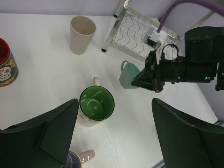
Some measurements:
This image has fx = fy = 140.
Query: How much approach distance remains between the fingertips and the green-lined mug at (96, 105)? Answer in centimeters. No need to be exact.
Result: approx. 17 centimeters
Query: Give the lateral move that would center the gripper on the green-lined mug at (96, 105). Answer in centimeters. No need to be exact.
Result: left 6 centimeters
